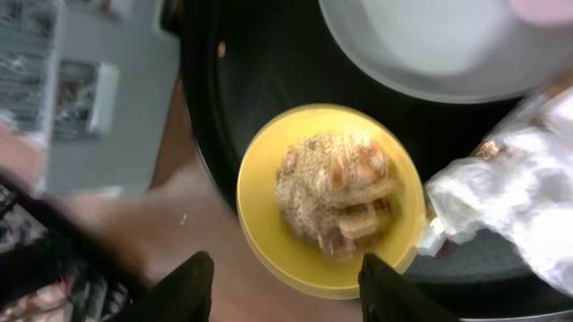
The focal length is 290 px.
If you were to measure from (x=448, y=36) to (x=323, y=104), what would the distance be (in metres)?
0.092

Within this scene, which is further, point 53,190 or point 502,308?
point 53,190

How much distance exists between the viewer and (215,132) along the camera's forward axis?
0.264 metres

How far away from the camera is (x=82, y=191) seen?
0.247m

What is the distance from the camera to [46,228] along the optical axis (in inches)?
14.29

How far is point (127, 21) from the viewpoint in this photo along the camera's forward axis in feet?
0.726

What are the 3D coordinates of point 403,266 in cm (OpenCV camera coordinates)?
(7.1, 6.3, 17.2)

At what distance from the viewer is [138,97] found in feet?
0.840

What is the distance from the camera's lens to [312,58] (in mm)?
224

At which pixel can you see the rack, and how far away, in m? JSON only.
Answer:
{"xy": [81, 89], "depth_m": 0.217}

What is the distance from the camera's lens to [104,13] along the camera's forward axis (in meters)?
0.208

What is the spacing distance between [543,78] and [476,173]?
0.208 feet

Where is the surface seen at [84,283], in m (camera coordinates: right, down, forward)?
(-0.235, 0.145, 0.339)

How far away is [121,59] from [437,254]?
0.280m

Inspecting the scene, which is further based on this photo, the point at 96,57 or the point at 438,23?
the point at 96,57

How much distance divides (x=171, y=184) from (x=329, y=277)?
19.2cm

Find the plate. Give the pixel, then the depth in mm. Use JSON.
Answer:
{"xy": [448, 45], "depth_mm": 184}

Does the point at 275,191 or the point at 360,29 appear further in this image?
the point at 275,191

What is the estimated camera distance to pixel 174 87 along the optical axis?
28.5cm
